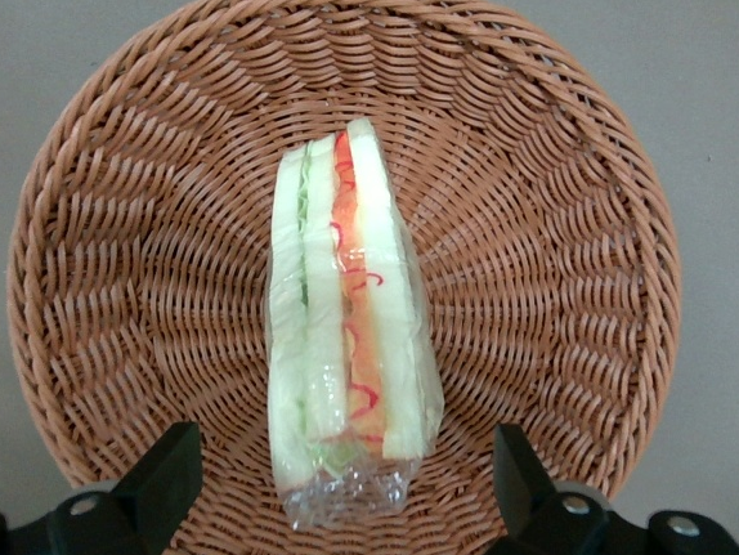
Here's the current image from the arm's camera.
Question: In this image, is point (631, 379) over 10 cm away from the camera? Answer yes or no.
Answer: Yes

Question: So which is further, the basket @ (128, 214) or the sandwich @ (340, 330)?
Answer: The basket

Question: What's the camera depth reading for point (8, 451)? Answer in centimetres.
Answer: 29.3 cm

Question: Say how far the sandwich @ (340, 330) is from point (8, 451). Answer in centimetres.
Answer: 25.2 cm

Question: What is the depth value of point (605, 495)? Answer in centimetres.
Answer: 22.2 cm

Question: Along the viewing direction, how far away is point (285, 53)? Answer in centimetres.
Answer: 21.9 cm

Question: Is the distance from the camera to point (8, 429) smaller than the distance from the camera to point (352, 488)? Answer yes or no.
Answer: No

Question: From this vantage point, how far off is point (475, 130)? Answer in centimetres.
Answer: 24.3 cm

